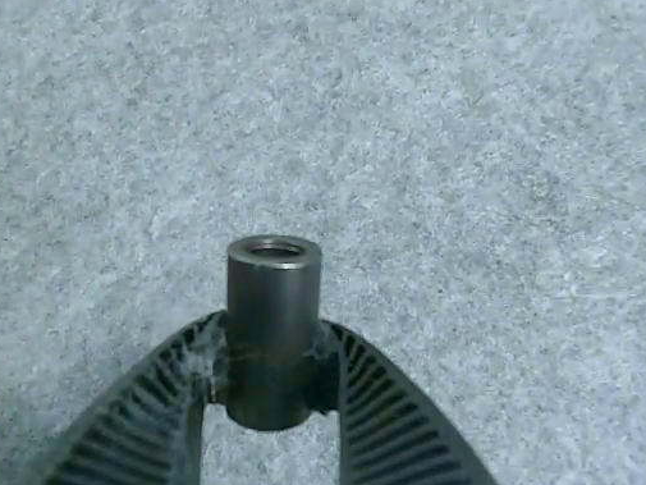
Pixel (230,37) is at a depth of 28.7 centimeters.
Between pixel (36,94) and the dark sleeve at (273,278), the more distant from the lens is pixel (36,94).
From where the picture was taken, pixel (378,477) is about 8.5 centimeters away.
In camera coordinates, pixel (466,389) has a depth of 21.7 centimeters.
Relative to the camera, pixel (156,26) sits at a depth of 29.5 centimeters.
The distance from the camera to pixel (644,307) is 22.2 centimeters.
